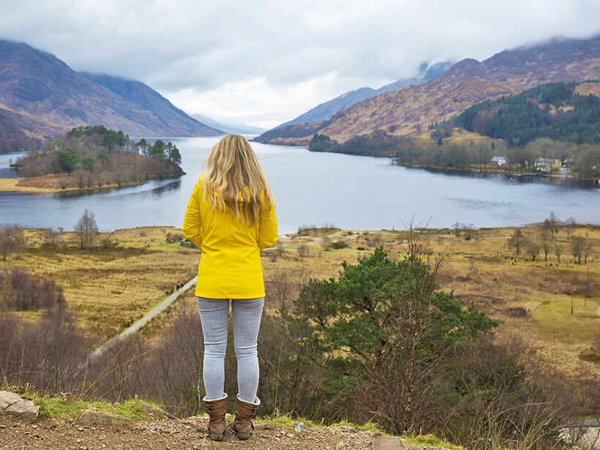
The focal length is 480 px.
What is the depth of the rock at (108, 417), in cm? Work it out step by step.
Opposite edges: (78, 420), (132, 422)
True size ≈ 35.4 cm
Size in pixels = √((132 - 78)² + (422 - 420)²) = 54 px
Distance from the camera = focal length · true size / size in pixels = 480 · 35.4 / 54 = 314.7 cm
